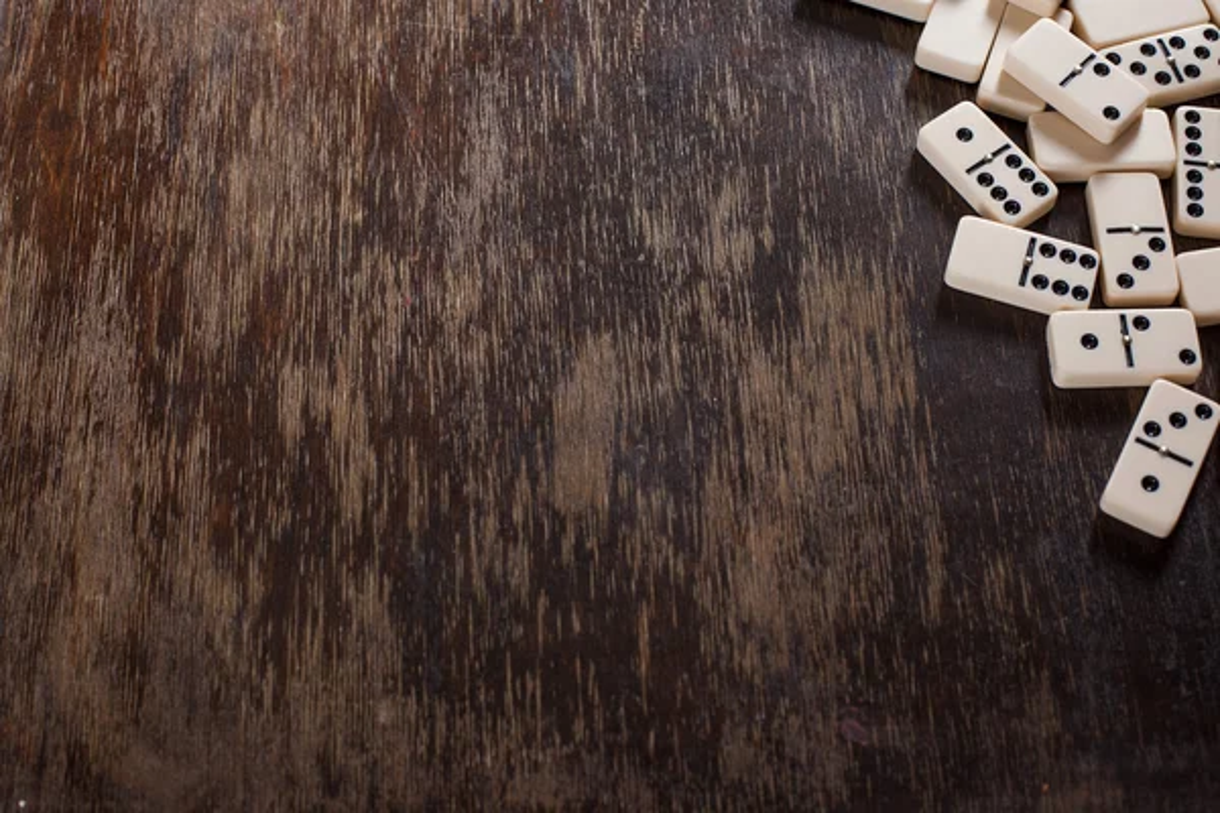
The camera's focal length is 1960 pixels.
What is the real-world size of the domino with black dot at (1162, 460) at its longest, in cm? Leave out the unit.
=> 4.6
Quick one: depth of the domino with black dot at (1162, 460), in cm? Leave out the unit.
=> 61.8
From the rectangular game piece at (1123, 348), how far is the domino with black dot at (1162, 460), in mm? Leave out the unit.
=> 40
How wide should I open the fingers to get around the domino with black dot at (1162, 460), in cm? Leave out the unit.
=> 2.5
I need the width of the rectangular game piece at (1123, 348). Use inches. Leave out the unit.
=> 0.9
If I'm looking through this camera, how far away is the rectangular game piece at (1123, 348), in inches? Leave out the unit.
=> 24.9
